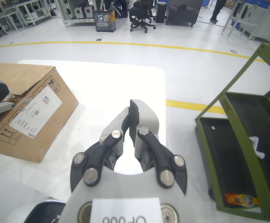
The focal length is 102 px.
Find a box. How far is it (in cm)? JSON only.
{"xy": [35, 101], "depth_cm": 25.1}
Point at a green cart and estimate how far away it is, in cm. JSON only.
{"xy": [232, 118], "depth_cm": 54.5}
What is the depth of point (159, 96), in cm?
42.2
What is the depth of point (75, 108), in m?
0.403
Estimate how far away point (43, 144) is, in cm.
29.2
